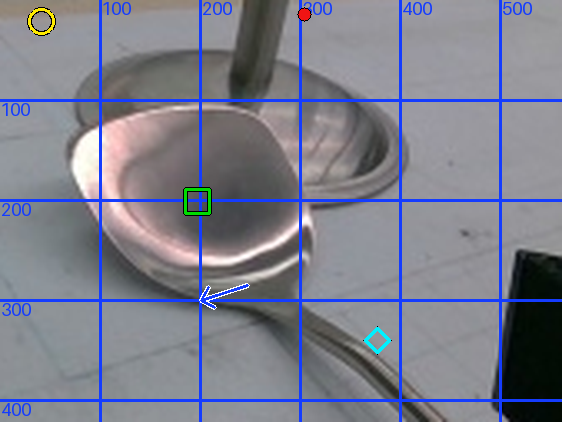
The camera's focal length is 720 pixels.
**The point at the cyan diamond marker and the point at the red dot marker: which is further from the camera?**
Between the point at the cyan diamond marker and the point at the red dot marker, the greater distance from the camera belongs to the point at the red dot marker.

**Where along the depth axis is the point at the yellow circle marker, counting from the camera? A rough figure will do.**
The point at the yellow circle marker sits 15 inches from the camera.

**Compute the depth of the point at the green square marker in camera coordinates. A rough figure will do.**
The point at the green square marker has a depth from the camera of 10 inches.

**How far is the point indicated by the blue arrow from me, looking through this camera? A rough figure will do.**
The distance from the camera to the point indicated by the blue arrow comes out to 9 inches.

